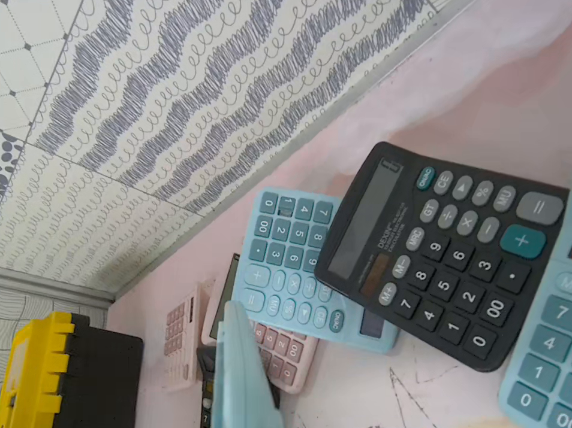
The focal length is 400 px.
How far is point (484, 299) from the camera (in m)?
0.26
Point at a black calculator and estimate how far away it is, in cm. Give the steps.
Pixel: (440, 237)
Edge pixels: (404, 330), (470, 166)
Size in pixels = √((470 − 404)² + (330 − 166)²) = 177 px
True size ≈ 11.9 cm
Depth = focal length × true size / size in pixels = 400 × 11.9 / 177 = 26.9 cm
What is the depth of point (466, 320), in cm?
26.3
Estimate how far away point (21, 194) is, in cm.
60.7
